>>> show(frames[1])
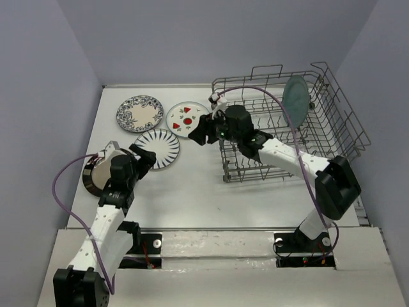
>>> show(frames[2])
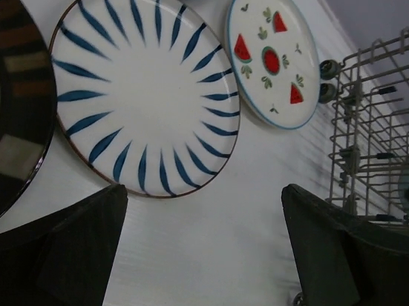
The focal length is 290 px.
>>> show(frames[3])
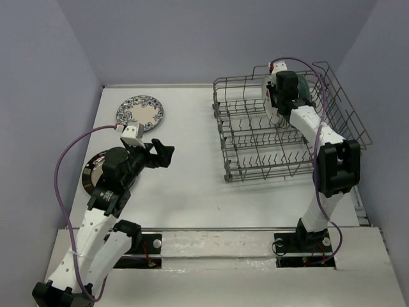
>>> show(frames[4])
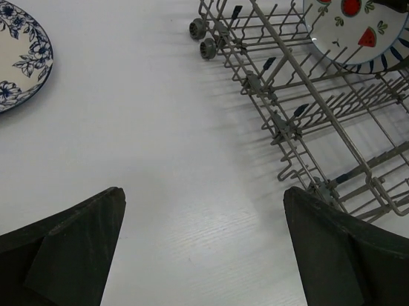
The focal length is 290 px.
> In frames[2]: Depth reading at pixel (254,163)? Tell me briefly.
Somewhere near 0.371 m.
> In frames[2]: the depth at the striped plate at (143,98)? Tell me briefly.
Its depth is about 0.276 m.
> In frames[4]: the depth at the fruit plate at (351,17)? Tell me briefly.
0.505 m or so.
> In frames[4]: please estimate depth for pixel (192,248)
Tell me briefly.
Roughly 0.365 m from the viewpoint.
